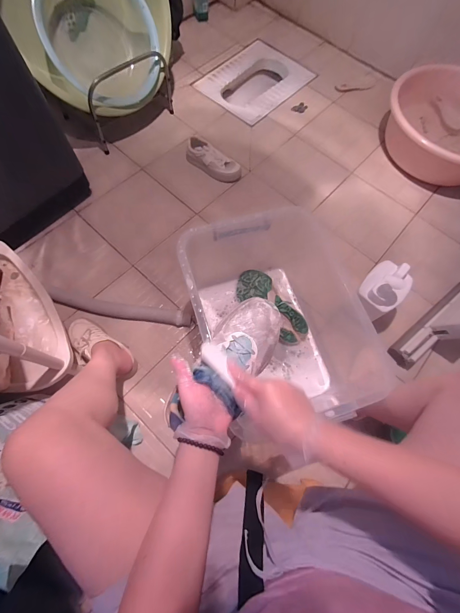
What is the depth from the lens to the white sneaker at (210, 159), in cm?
107.6
